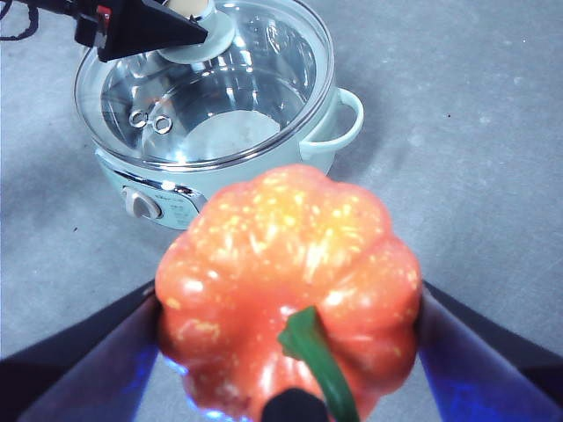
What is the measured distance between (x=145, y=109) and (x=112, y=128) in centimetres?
9.7

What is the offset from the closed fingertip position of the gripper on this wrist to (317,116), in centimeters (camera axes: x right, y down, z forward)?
(2.5, -10.6, 20.8)

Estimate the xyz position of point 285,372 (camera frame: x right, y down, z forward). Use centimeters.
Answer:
(-0.1, 3.7, 9.1)

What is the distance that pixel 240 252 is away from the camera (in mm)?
99

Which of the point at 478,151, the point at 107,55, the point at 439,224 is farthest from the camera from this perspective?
the point at 478,151

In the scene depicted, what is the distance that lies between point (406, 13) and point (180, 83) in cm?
36.3

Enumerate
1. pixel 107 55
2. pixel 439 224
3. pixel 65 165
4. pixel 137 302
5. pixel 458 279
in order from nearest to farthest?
pixel 137 302, pixel 107 55, pixel 458 279, pixel 439 224, pixel 65 165

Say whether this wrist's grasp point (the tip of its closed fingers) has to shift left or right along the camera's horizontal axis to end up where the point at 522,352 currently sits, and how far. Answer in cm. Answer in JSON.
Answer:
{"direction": "right", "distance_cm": 4.3}

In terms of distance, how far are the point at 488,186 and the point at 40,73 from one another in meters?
0.643

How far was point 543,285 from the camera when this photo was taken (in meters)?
0.381

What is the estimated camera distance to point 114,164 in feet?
1.134

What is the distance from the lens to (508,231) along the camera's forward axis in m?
0.411

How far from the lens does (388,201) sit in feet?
1.448

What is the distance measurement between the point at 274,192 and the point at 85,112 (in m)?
0.326

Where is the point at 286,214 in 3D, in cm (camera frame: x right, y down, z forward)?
(-0.1, 0.1, 10.2)

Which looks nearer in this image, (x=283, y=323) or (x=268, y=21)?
(x=283, y=323)

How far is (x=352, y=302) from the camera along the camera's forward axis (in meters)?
0.095

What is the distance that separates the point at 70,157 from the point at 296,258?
1.658 feet

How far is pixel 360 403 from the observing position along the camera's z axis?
0.066 metres

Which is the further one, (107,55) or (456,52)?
(456,52)

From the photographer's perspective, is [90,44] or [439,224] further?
[439,224]

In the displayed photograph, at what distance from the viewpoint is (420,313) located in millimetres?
105

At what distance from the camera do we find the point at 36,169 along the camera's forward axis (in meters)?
0.506

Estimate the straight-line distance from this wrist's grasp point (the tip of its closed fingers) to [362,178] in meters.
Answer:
0.343

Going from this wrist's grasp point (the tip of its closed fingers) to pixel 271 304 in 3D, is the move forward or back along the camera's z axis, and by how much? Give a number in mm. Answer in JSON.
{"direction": "back", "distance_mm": 36}

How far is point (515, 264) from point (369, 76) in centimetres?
30.0

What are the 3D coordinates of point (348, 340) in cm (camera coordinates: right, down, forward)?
(1.3, 2.9, 8.9)
